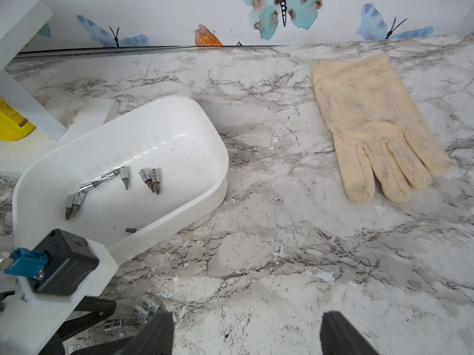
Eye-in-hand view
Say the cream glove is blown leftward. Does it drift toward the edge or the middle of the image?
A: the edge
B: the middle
B
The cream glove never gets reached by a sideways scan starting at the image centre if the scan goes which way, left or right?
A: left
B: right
A
